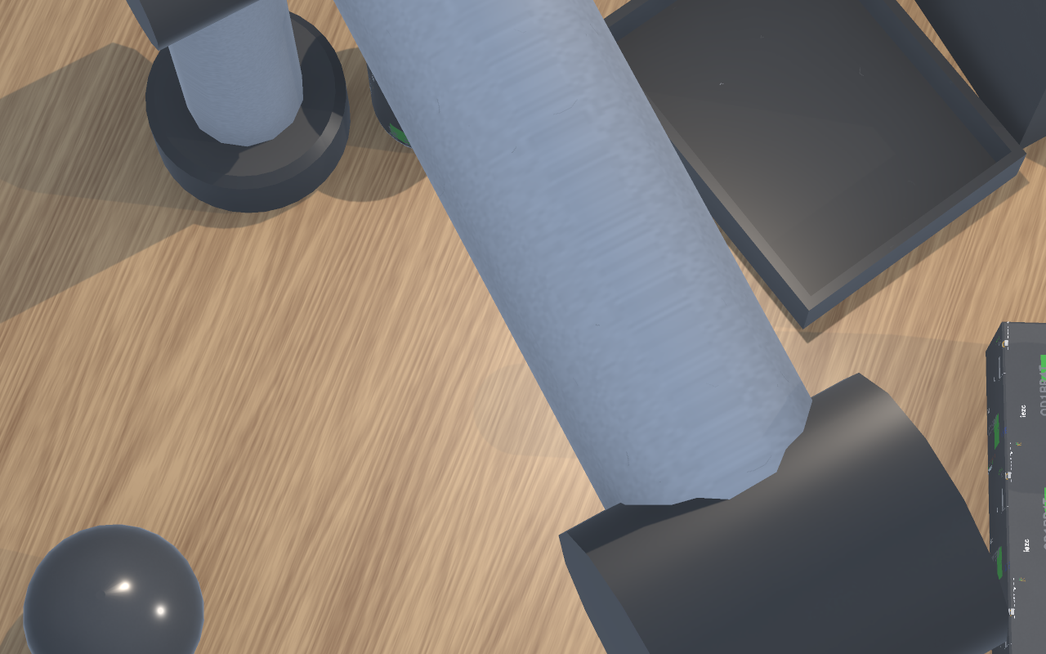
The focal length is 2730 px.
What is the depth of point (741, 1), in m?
1.124
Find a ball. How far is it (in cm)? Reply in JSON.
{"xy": [113, 596], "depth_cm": 98.4}
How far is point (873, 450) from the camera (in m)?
0.513
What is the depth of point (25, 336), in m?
1.084
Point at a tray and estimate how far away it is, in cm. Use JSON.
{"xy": [815, 132], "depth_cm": 110.6}
